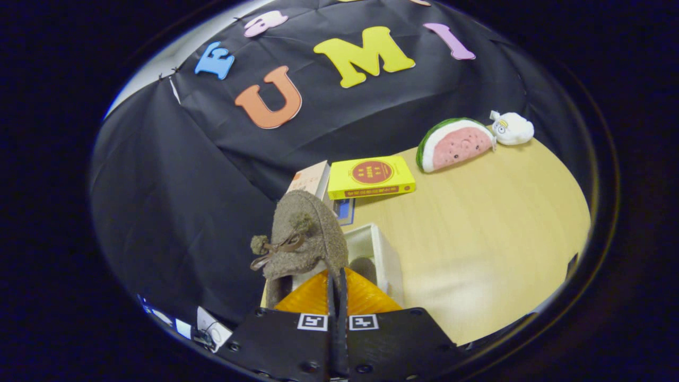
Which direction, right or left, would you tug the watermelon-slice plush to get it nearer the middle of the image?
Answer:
left
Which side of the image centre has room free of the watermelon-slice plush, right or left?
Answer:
left
